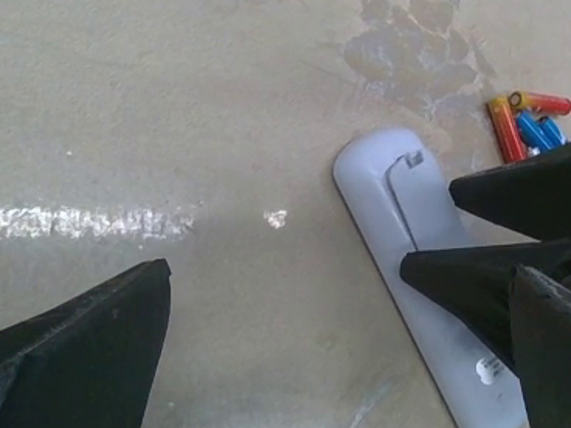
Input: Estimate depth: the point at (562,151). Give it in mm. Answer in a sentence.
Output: The point at (562,151) has a depth from the camera of 211 millimetres.
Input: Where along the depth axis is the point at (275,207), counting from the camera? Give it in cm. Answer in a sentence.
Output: Along the camera's viewing axis, the point at (275,207) is 23.8 centimetres out.
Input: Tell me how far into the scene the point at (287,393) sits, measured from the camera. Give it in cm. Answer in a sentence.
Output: In camera coordinates, the point at (287,393) has a depth of 22.7 centimetres.
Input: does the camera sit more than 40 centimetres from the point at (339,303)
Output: nope
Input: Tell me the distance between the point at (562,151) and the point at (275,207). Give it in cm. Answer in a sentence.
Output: A straight line from the point at (562,151) to the point at (275,207) would be 11.1 centimetres long.
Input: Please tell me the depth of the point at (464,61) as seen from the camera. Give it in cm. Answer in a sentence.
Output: From the lens, the point at (464,61) is about 30.2 centimetres away.
